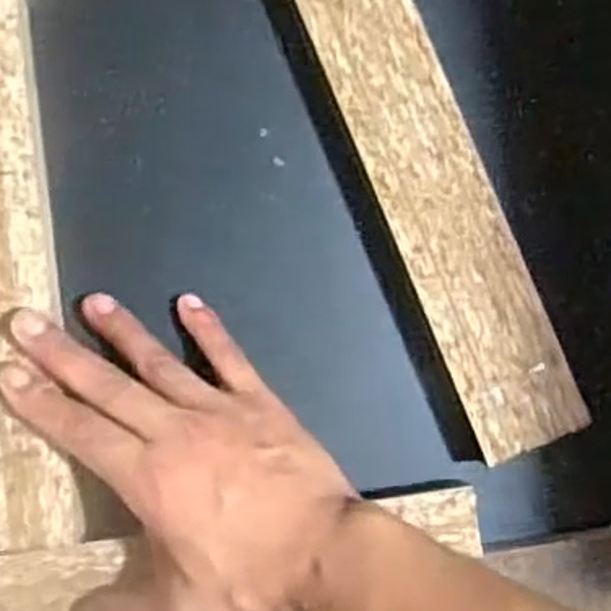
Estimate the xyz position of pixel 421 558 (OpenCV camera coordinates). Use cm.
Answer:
(4.4, 9.5, 35.6)

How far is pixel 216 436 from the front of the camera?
0.384 metres

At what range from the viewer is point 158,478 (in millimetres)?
371

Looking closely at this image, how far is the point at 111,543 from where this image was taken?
40.6 centimetres

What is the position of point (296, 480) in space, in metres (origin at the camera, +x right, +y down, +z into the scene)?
(-0.004, 0.071, 0.385)

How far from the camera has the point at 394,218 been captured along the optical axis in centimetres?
41.5

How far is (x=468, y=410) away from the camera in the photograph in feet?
1.366

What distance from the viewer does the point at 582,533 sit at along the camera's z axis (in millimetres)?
431

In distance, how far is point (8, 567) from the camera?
0.402 metres

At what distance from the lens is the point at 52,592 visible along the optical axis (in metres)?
0.402

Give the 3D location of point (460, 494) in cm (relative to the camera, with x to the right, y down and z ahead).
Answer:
(6.8, 8.3, 41.5)

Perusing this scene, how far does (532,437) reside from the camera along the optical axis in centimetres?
41.8
